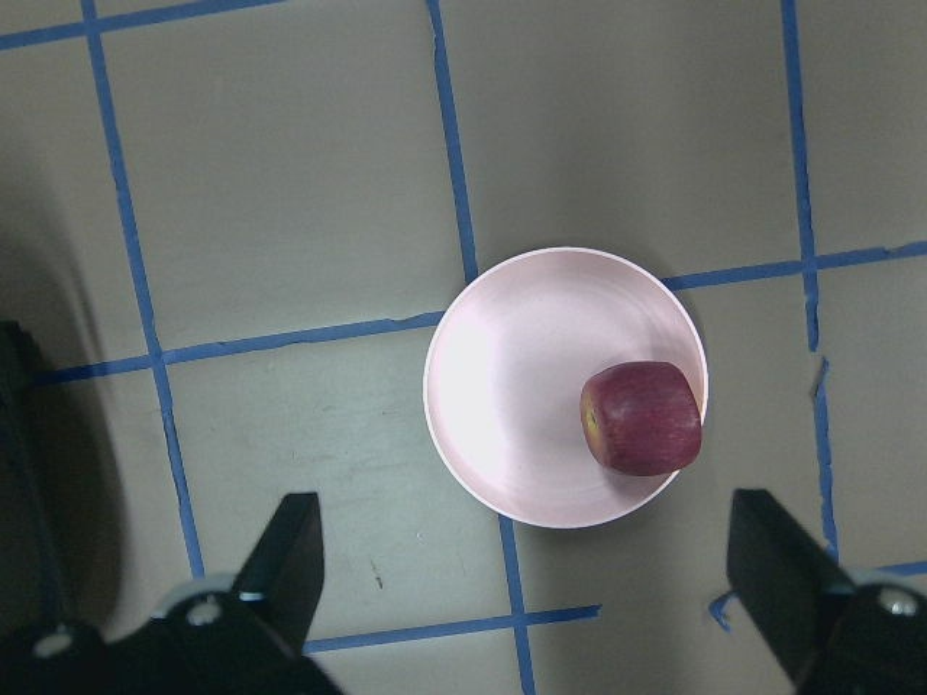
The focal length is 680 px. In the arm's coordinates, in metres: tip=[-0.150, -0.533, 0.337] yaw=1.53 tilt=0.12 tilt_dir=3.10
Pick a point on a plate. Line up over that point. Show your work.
Plate: pixel (507, 391)
Where the gripper would land: (502, 357)
Offset right in the picture ≈ 0.003 m
Offset up in the picture ≈ -0.026 m
Picture right, in the arm's axes = (cos(yaw), sin(yaw)) = (cos(1.53), sin(1.53)) = (0.041, 0.999)
Picture up, in the arm's axes = (-sin(yaw), cos(yaw)) = (-0.999, 0.041)
Move = offset right * picture right + offset up * picture up = 0.003 * (0.041, 0.999) + (-0.026) * (-0.999, 0.041) = (0.026, 0.002) m
Target = tip + move = (-0.150, -0.533) + (0.026, 0.002) = (-0.124, -0.531) m
Length of the move = sqrt(0.026^2 + 0.002^2) = 0.026 m
Lined up before the move (within 0.02 m)? 0.026 >= 0.02, so no
